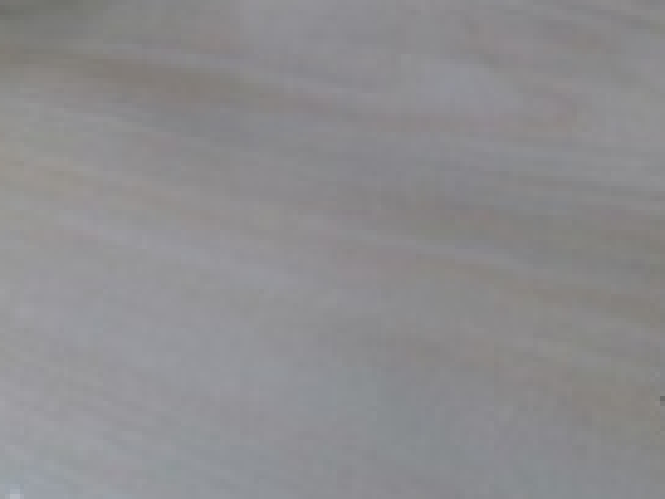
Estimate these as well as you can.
Of the surface at (545, 305) and the surface at (506, 110), the one in front from the camera's view is the surface at (545, 305).
The range from the camera to the surface at (100, 237) is 0.174 metres.
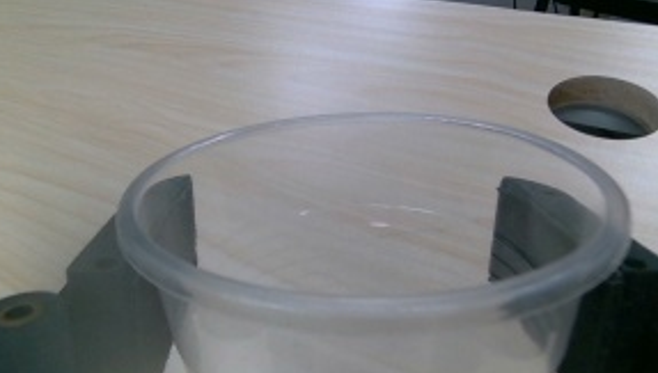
Of the surface at (411, 310) and the surface at (457, 104), the one in front from the camera's view is the surface at (411, 310).
The range from the camera to the surface at (97, 319) is 0.074 metres.
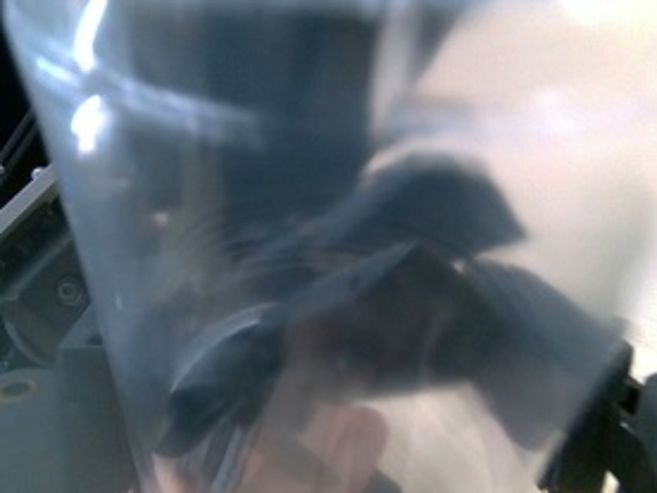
Of the surface at (63, 294) and the surface at (641, 475), the one in front from the camera's view is the surface at (641, 475).
The range from the camera to the surface at (24, 263) is 0.133 metres.
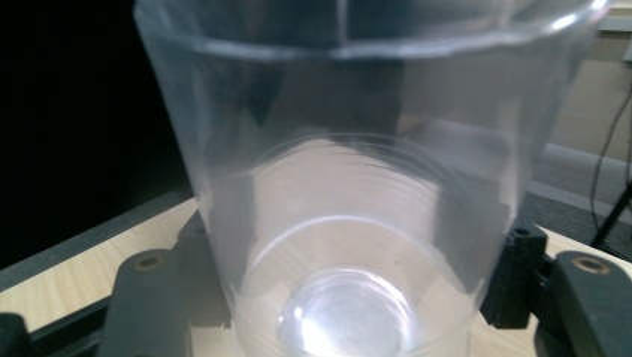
Of the surface at (75, 297) and the surface at (525, 256), the one in front from the camera's view is the surface at (525, 256).
The range from the camera to the surface at (565, 215) is 1.320 metres.
